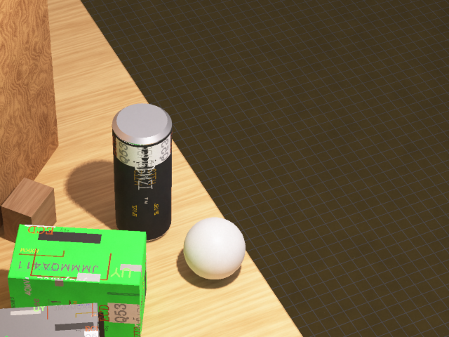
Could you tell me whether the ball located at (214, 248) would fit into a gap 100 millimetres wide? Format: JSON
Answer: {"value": true}
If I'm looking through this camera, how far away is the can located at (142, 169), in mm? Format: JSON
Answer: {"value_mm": 1136}
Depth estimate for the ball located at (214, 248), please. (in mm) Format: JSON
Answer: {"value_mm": 1139}
